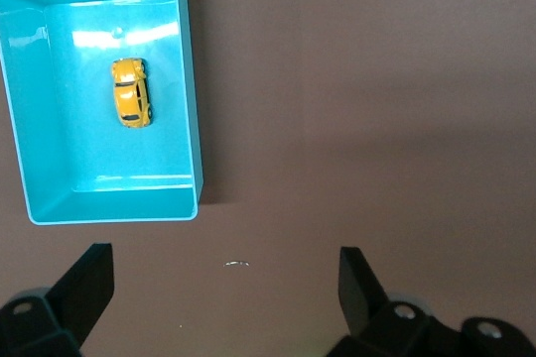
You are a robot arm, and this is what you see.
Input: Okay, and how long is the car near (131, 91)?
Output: 10.3 cm
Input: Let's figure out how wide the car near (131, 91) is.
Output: 4.7 cm
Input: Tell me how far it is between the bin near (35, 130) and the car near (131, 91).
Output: 14.8 cm
